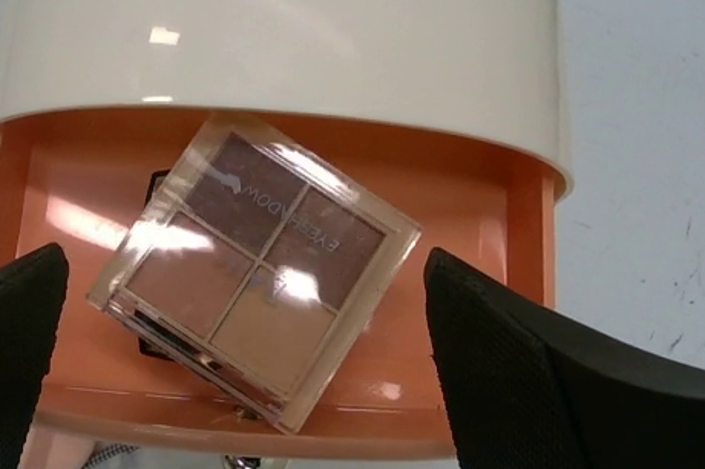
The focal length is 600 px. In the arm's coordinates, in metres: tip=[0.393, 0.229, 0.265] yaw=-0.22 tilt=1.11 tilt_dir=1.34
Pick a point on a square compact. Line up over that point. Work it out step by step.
Square compact: at (256, 265)
Where the gripper would land: (243, 267)
Error right in the image ≈ 0.004 m
Error up in the image ≈ 0.001 m
Image right, in the arm's axes = (cos(yaw), sin(yaw)) = (cos(-0.22), sin(-0.22)) = (0.976, -0.218)
Image up, in the arm's axes = (-sin(yaw), cos(yaw)) = (0.218, 0.976)
Move = error right · image right + error up · image up = 0.004 · (0.976, -0.218) + 0.001 · (0.218, 0.976) = (0.004, 0.000) m
Goal = tip + move = (0.393, 0.229) + (0.004, 0.000) = (0.397, 0.229) m
Distance to move = √(0.004² + 0.000²) = 0.004 m
Lined up before the move (within 0.02 m)? 0.004 < 0.02, so yes
